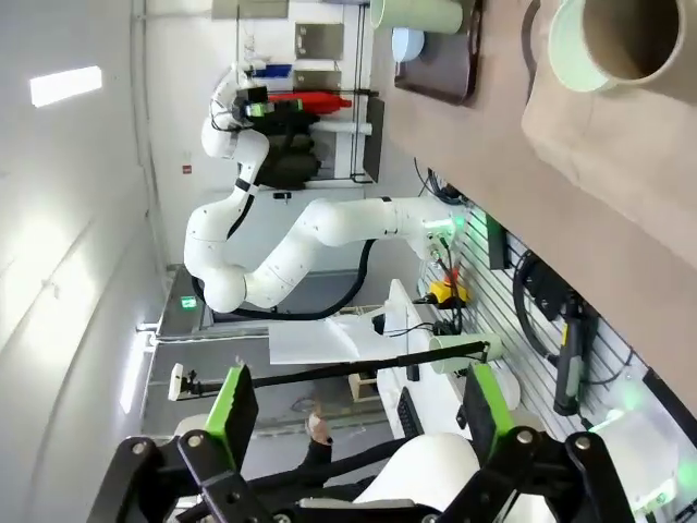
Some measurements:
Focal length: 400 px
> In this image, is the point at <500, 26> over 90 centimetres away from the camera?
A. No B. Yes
A. No
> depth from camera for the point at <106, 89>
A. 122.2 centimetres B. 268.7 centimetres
B. 268.7 centimetres
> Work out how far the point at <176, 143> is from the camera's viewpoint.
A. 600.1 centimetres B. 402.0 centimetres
B. 402.0 centimetres
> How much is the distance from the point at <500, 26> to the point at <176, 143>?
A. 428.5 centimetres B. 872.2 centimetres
A. 428.5 centimetres
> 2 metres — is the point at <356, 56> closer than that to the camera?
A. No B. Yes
A. No
